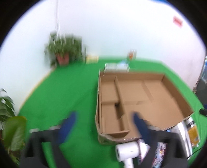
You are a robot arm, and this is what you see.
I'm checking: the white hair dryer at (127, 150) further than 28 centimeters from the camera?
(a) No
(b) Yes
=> (a) No
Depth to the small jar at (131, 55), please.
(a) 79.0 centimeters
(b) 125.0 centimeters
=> (a) 79.0 centimeters
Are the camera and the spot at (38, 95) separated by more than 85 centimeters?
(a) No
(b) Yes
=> (a) No
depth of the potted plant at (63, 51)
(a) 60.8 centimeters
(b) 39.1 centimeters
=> (a) 60.8 centimeters
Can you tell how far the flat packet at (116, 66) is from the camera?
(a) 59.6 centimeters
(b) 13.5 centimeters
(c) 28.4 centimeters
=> (a) 59.6 centimeters
